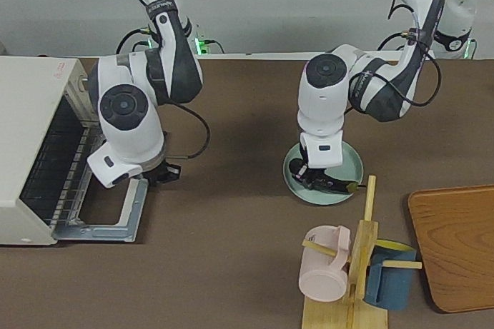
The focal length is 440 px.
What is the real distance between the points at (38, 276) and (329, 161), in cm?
62.7
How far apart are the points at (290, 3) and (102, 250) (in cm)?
127.7
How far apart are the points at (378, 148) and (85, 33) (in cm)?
149.1
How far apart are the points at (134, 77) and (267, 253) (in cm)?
43.9
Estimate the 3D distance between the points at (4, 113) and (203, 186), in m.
0.411
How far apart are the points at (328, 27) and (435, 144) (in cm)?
102.1
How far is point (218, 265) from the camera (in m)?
0.898
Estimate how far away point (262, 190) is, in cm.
100.1
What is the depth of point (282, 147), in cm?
107.1
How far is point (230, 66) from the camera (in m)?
1.227
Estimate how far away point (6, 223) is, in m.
0.788
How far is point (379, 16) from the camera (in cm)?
189.7
